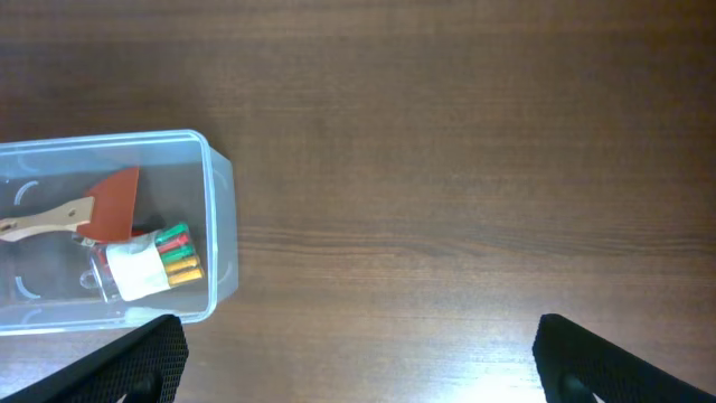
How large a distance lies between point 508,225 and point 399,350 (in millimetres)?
197

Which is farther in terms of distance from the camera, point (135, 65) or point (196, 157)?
point (135, 65)

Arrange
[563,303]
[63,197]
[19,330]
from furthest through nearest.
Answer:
[63,197], [563,303], [19,330]

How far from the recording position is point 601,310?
1.388 ft

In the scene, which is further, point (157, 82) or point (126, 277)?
point (157, 82)

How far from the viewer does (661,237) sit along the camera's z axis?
42.7 cm

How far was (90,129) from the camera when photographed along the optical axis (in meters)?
0.463

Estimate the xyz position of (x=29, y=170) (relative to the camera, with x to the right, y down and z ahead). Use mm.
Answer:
(-406, -37, 449)

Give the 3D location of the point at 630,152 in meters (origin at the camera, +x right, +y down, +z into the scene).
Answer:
(0.334, -0.058, 0.436)

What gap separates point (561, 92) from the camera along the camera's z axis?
1.459 ft

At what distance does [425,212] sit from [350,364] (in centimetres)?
20.2

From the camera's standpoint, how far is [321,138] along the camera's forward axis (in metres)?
0.451

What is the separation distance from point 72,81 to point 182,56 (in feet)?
0.492

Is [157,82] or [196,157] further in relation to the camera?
[157,82]

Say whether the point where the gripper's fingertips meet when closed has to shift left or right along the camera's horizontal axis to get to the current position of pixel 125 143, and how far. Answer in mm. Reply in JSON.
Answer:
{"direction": "left", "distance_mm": 228}

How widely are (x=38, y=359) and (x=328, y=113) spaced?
1.538 ft

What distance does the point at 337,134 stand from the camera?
0.451m

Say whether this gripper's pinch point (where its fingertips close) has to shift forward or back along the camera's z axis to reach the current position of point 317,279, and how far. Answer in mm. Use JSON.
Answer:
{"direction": "forward", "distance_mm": 343}

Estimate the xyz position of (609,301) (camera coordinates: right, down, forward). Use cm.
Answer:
(30.0, 11.9, 42.3)

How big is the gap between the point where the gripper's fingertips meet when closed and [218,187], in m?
0.326

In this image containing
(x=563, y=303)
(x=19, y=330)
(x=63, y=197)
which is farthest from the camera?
(x=63, y=197)

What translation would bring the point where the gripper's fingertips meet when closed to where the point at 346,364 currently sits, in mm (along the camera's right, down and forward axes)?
(-10, 160, 334)

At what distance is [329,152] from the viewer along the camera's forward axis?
0.449 metres

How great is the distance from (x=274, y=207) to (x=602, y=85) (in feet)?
1.414

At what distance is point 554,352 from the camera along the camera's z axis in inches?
3.33

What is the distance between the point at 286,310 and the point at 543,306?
0.997 feet

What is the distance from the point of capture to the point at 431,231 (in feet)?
1.434
